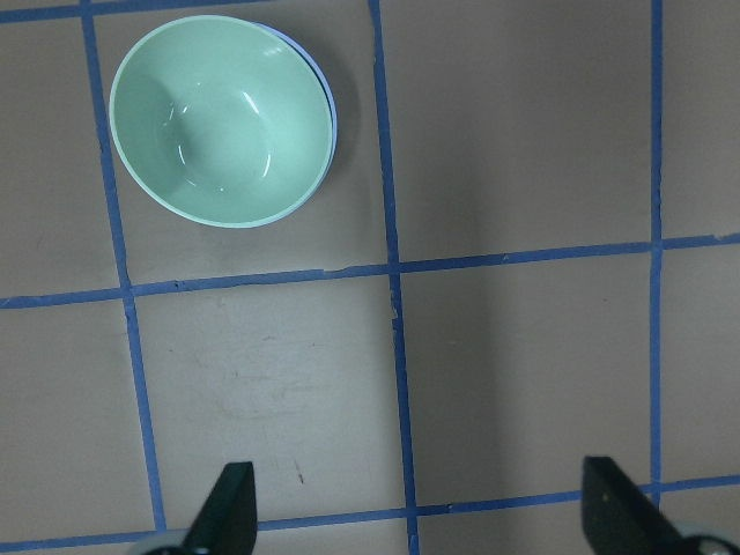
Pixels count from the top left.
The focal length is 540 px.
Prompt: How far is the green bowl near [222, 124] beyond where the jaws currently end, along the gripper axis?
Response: 31.0 centimeters.

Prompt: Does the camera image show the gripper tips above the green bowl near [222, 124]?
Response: No.

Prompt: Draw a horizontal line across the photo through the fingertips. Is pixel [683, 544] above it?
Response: No.

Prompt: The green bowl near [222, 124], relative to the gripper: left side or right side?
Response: Left.

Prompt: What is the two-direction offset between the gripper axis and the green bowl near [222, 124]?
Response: 14.2 centimeters left and 15.4 centimeters up.

